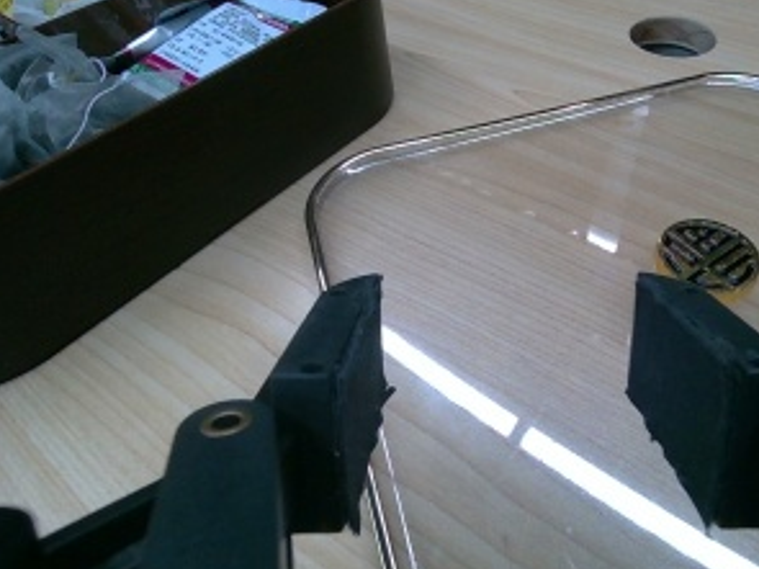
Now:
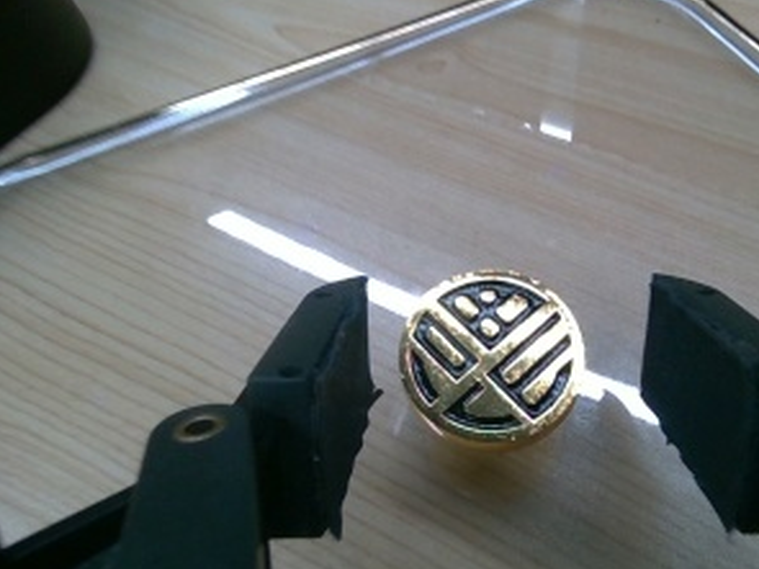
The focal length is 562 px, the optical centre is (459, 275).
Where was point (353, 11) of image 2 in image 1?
[565, 86]
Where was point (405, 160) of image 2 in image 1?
[613, 176]
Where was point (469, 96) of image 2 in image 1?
[651, 143]
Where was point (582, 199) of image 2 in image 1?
[733, 208]
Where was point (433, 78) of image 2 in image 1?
[626, 130]
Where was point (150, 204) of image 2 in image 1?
[450, 184]
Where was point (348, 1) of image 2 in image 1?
[561, 79]
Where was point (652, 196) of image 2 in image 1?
out of view
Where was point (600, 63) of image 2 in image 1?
[739, 131]
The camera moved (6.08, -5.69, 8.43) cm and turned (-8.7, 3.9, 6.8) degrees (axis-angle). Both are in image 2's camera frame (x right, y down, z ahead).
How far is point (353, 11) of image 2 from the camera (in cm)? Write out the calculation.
In image 1: (565, 86)
Lens distortion: small
With the camera's turn undone = (565, 86) rotated by (8.7, -3.9, -6.8) degrees = (502, -22)
Parallax in x = 502 - 353 = 149 px
Pixels from centre = 502 - 459 = 43 px
Depth = (focal length × move right - pixels from centre × move ahead) / parallax = (562 × 6.08 - 43 × 8.43) / 149 = (3416.96 - 362.49) / 149 = 3054.47 / 149 = 20.5 cm
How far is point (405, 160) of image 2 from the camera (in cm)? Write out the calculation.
In image 1: (613, 176)
Lens distortion: small
With the camera's turn undone = (613, 176) rotated by (8.7, -3.9, -6.8) degrees = (560, 71)
Parallax in x = 560 - 405 = 155 px
Pixels from centre = 560 - 459 = 101 px
Depth = (focal length × move right - pixels from centre × move ahead) / parallax = (562 × 6.08 - 101 × 8.43) / 155 = (3416.96 - 851.43) / 155 = 2565.53 / 155 = 16.6 cm
